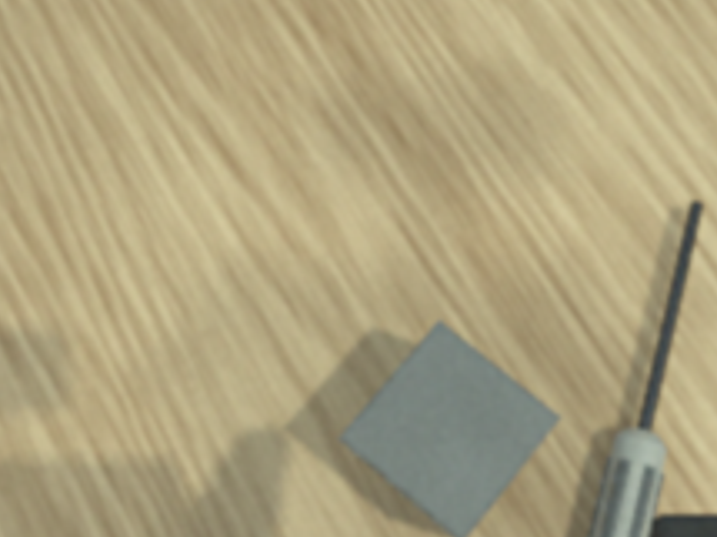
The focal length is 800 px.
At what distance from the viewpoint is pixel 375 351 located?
25.3 centimetres

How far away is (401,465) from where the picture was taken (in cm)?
20.1

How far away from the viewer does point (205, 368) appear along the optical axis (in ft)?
0.841

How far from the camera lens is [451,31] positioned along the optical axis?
28.6 cm

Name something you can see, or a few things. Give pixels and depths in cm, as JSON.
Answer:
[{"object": "cube", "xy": [448, 431], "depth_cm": 20.2}, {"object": "screwdriver", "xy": [628, 501], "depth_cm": 21.7}]

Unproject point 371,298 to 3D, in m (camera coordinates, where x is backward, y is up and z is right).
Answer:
(-0.258, -0.010, 0.005)

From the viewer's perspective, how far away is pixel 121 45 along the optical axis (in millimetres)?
296

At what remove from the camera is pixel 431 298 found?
0.842ft

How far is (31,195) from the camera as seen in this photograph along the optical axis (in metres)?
0.280

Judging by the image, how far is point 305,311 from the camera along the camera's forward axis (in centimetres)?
25.9
